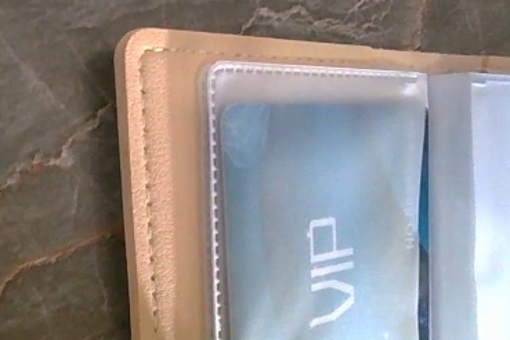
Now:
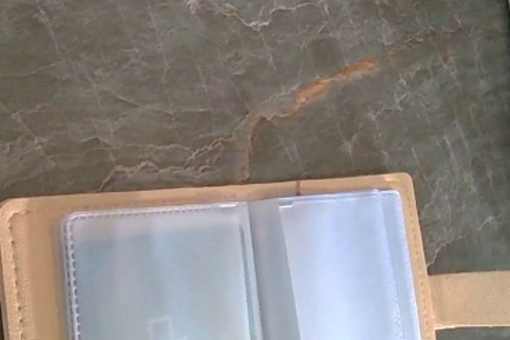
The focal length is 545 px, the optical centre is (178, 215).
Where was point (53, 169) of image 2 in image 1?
[179, 1]
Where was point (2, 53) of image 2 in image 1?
out of view
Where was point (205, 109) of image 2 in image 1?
out of view
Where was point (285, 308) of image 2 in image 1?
[456, 224]
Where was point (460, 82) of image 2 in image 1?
out of view
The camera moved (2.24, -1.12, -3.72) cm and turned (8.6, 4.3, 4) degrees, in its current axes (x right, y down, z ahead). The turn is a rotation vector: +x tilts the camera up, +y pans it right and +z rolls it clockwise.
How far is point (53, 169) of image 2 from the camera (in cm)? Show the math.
In image 1: (179, 1)
Lens distortion: small
Without the rotation = (179, 1) rotated by (-8.6, -4.3, -4) degrees = (127, 92)
Shift in y = 92 - 169 = -77 px
Pixels from centre = 92 - 215 = -123 px
Depth = (focal length * move down - pixels from centre * move ahead) / shift = (545 * (-1.12) - (-123) * (-3.72)) / (-77) = (-610.4 - 457.56) / (-77) = -1067.96 / (-77) = 13.9 cm
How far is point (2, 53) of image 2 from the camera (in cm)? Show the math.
In image 1: out of view, so can't triangulate
Depth: about 13.4 cm
